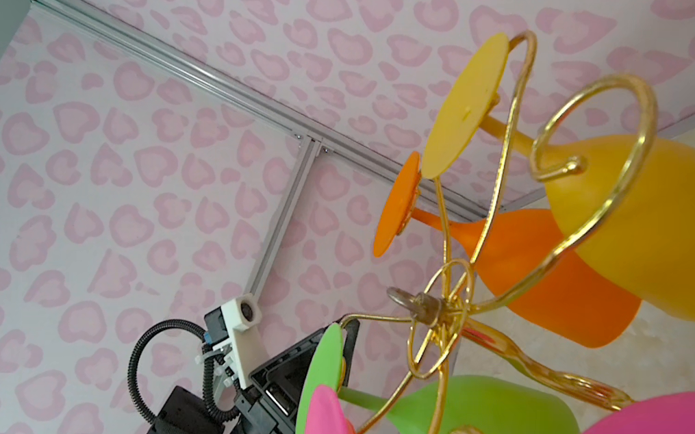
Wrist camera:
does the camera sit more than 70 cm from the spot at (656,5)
No.

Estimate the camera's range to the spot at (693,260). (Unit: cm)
Approximately 21.9 cm.

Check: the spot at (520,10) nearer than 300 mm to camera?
No.

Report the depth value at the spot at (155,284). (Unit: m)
Approximately 0.803 m.

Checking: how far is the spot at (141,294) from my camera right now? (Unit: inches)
Approximately 31.2 in.

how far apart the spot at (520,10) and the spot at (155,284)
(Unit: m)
Approximately 0.685 m.

